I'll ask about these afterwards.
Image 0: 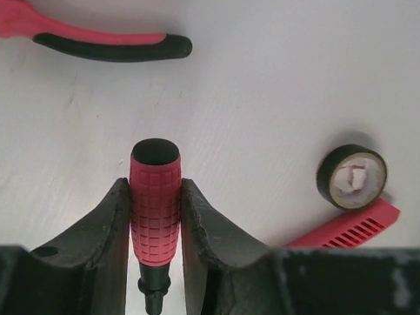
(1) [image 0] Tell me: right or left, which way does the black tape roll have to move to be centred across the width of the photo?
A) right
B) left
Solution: B)
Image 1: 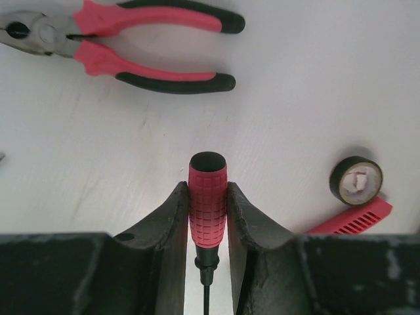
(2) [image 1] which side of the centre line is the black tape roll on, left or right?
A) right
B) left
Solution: A)
